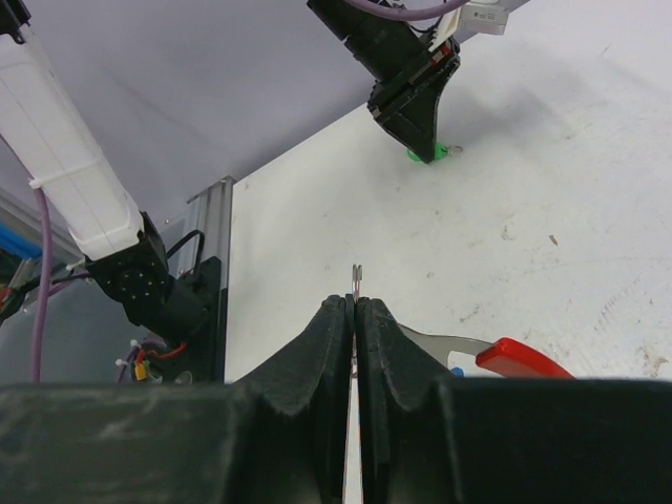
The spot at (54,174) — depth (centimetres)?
40.3

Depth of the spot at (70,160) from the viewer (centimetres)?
40.1

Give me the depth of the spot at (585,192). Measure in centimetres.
38.0

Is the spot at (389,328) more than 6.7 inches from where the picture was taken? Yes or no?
No.

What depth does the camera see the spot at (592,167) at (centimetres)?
39.1

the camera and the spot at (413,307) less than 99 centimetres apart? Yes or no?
Yes.

